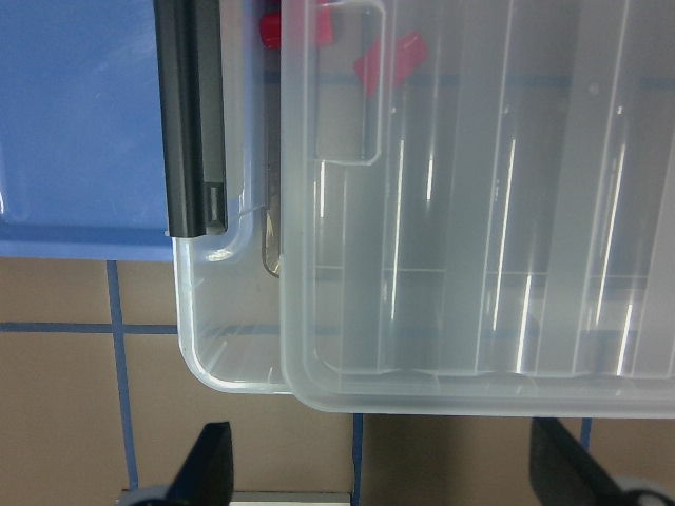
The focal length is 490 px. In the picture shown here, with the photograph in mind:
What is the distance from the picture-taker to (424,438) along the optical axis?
19.90 inches

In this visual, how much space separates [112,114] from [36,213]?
117mm

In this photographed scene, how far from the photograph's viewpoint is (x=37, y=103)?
16.53 inches

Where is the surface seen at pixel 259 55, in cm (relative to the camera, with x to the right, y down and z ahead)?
(-6.5, -16.1, 39.4)

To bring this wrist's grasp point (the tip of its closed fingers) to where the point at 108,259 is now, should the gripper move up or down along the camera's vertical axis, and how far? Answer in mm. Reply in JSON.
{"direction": "up", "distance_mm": 53}

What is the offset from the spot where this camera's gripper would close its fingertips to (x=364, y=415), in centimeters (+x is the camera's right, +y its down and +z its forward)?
(1.2, 10.7, 34.0)

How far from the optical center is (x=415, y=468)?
515 millimetres

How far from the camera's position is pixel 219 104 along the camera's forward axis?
264 millimetres

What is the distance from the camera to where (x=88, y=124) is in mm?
424

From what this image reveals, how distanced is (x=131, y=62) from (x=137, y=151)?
0.240 ft

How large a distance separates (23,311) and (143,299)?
11.9 centimetres

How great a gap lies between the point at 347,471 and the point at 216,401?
0.16 meters

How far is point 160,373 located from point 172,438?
74 millimetres

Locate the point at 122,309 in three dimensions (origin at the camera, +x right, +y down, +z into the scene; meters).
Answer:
(-0.209, 0.052, 0.471)

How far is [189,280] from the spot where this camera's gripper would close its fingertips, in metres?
0.17

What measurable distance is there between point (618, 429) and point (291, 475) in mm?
343

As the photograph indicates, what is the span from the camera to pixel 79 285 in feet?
1.52

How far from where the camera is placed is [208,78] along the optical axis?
0.26m

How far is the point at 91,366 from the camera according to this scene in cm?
48.6

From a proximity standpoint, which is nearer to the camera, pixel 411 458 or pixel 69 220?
pixel 69 220

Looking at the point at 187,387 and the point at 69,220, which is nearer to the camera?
the point at 69,220

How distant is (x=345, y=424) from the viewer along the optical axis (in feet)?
1.65

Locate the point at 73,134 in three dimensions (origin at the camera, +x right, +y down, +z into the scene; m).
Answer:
(-0.233, -0.105, 0.426)

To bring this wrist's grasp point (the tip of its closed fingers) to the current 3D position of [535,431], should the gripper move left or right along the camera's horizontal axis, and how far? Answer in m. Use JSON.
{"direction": "right", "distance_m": 0.044}

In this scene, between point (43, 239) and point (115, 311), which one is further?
point (115, 311)
